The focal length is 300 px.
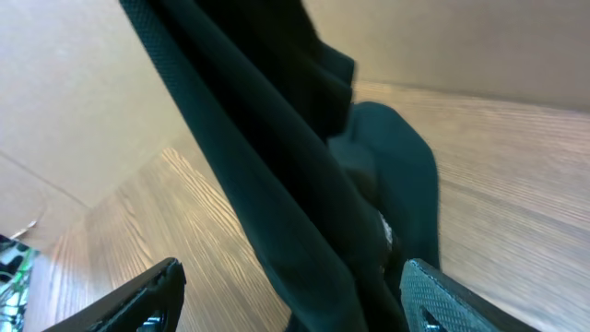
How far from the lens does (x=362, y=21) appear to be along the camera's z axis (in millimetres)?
517

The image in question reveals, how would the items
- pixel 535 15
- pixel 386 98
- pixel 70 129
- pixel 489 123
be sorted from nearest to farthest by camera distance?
pixel 535 15 → pixel 489 123 → pixel 386 98 → pixel 70 129

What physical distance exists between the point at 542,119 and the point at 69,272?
869 mm

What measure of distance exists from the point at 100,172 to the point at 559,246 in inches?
35.13

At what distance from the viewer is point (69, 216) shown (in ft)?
2.495

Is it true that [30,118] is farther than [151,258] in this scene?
Yes

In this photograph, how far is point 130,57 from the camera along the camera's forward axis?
71.2 cm

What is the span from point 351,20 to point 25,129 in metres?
0.722

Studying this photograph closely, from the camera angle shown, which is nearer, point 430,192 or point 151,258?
point 430,192

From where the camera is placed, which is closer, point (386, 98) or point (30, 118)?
point (386, 98)

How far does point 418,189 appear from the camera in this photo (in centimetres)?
38.4

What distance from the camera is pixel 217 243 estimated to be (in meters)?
0.483

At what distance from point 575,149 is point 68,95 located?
0.901 m

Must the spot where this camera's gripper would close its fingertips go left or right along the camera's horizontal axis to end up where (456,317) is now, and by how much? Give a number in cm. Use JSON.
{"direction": "right", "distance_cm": 3.6}

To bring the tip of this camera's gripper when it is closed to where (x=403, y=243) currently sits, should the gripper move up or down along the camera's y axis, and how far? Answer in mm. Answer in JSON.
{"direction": "down", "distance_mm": 56}

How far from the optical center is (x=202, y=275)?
451 mm

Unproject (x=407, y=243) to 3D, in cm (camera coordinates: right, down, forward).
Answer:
(13.0, 9.0, 33.9)

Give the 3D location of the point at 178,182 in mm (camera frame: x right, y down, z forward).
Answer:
(-258, 40, 677)

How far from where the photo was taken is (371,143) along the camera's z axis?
46.8 centimetres

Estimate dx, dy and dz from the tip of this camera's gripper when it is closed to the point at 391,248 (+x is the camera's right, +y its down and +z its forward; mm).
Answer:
(113, 61, 245)

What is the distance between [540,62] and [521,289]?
0.275 metres

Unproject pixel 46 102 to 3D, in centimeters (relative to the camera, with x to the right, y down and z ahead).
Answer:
(-54.1, -13.6, 65.1)

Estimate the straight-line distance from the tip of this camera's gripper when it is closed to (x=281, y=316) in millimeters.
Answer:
295

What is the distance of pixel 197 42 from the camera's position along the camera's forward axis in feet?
0.297

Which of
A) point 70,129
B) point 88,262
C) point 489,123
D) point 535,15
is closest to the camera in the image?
point 535,15

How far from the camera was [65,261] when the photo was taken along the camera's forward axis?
653mm

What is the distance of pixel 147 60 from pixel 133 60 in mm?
31
